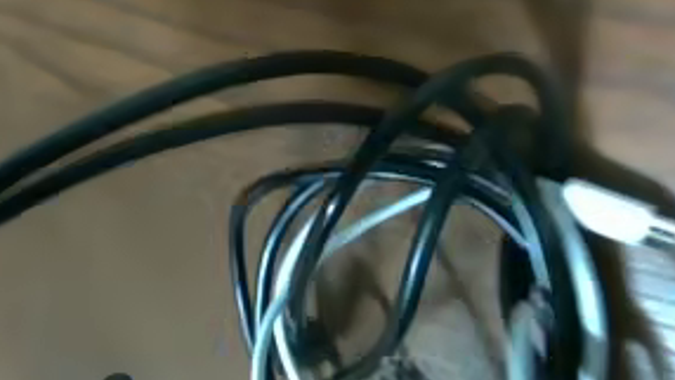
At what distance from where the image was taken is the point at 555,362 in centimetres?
17.0

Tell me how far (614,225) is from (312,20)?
0.311 ft

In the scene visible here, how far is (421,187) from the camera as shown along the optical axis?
0.191 meters

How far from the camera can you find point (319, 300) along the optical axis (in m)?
0.222

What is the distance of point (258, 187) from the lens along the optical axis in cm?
22.9

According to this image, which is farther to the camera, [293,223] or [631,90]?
[293,223]

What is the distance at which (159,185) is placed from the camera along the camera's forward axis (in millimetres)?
262

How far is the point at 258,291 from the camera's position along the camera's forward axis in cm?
21.7

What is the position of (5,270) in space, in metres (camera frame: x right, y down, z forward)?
(-0.155, 0.038, 0.342)

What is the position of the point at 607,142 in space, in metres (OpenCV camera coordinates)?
(0.056, -0.010, 0.168)

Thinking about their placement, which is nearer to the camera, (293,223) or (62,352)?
(293,223)

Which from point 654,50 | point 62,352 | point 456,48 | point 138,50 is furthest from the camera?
point 62,352

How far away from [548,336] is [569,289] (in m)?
0.011

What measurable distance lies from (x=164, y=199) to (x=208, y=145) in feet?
0.102

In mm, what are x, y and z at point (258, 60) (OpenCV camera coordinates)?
(-22, -35, 205)

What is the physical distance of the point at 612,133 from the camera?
16.7 centimetres

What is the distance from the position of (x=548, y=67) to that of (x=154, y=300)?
165 mm

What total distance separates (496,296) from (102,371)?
0.595 feet

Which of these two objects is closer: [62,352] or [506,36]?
[506,36]

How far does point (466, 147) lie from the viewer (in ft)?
0.561

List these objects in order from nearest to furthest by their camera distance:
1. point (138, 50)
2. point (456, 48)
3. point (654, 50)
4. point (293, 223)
1. point (654, 50)
2. point (456, 48)
3. point (293, 223)
4. point (138, 50)

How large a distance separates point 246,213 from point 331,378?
0.055m

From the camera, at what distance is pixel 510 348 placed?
17.6 centimetres
